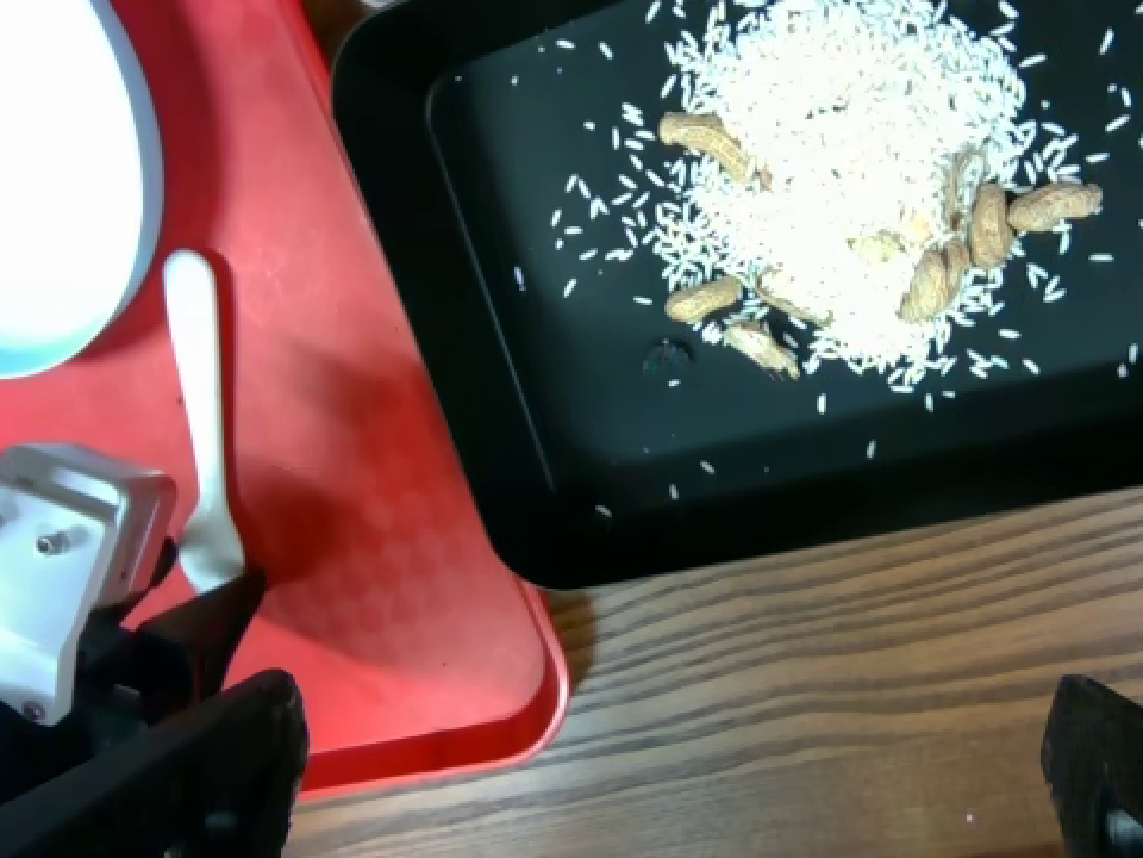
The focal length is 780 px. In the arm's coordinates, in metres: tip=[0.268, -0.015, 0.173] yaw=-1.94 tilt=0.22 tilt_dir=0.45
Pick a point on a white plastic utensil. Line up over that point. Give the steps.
White plastic utensil: at (213, 558)
Spot straight below the gripper: (761, 385)
Offset right in the picture: about -0.231 m
Offset up in the picture: about -0.085 m
Picture right, in the arm's axes = (cos(yaw), sin(yaw)) = (cos(-1.94), sin(-1.94)) = (-0.361, -0.933)
Picture up, in the arm's axes = (-sin(yaw), cos(yaw)) = (0.933, -0.361)
Move = offset right * picture right + offset up * picture up = -0.231 * (-0.361, -0.933) + (-0.085) * (0.933, -0.361) = (0.004, 0.246) m
Goal = tip + move = (0.268, -0.015) + (0.004, 0.246) = (0.272, 0.231) m
Distance to move = sqrt(0.004^2 + 0.246^2) = 0.246 m
Lined up already (within 0.02 m)? 0.246 >= 0.02, so no
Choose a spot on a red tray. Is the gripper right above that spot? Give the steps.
Red tray: at (408, 632)
Spot straight below the gripper: (761, 385)
Offset right in the picture: about -0.145 m
Offset up in the picture: about -0.113 m
Picture right, in the arm's axes = (cos(yaw), sin(yaw)) = (cos(-1.94), sin(-1.94)) = (-0.361, -0.933)
Picture up, in the arm's axes = (-sin(yaw), cos(yaw)) = (0.933, -0.361)
Move = offset right * picture right + offset up * picture up = -0.145 * (-0.361, -0.933) + (-0.113) * (0.933, -0.361) = (-0.053, 0.176) m
Goal = tip + move = (0.268, -0.015) + (-0.053, 0.176) = (0.215, 0.161) m
Distance to move = sqrt((-0.053)^2 + 0.176^2) = 0.184 m
Lined up (within 0.02 m)? 0.184 >= 0.02, so no
